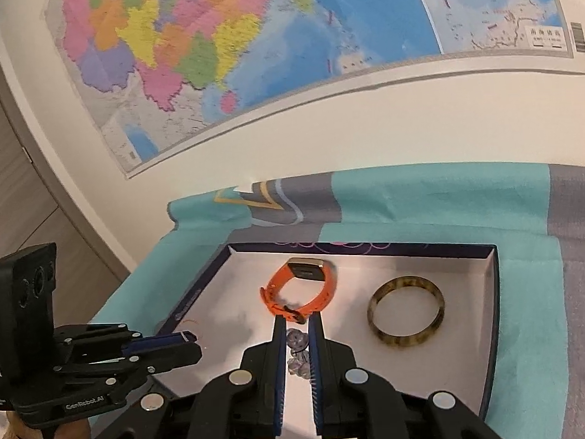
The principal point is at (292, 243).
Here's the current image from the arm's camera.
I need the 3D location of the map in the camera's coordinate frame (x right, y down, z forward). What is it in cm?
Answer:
(-16.7, -30.9, 28.5)
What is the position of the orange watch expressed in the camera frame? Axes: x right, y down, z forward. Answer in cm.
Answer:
(2.1, 1.6, 26.2)
